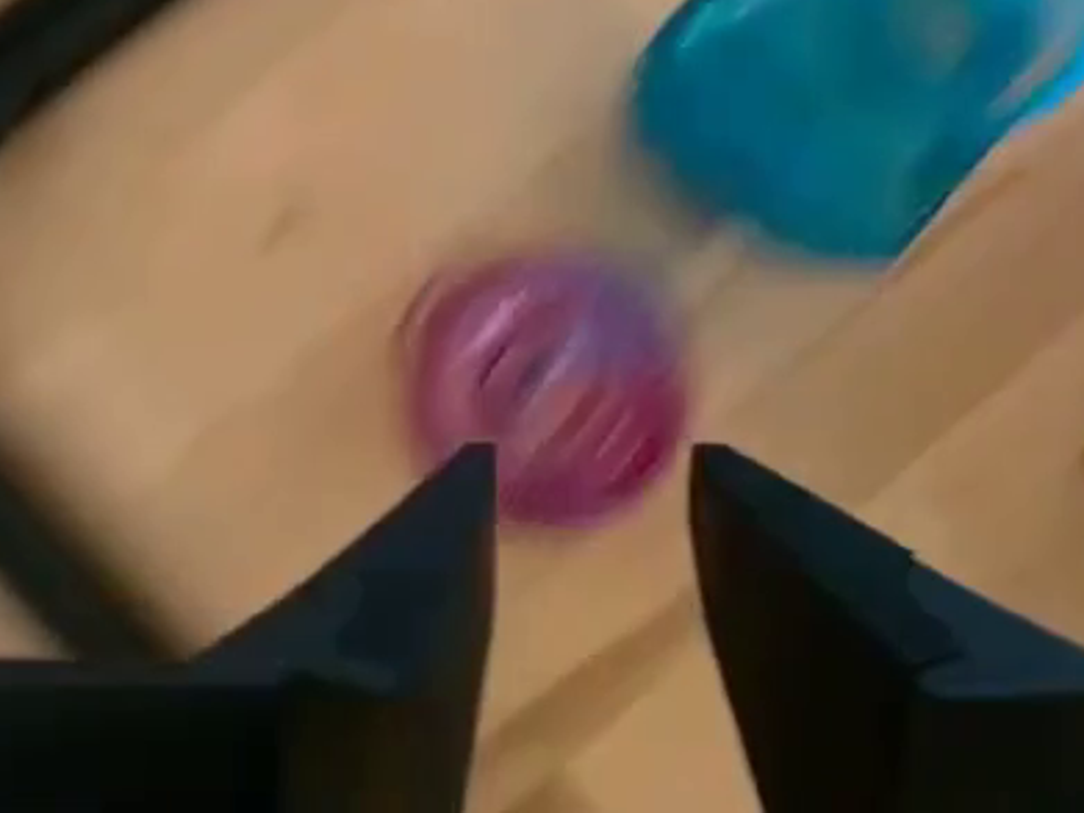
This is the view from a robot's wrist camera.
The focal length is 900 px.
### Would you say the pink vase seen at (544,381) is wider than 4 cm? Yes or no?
yes

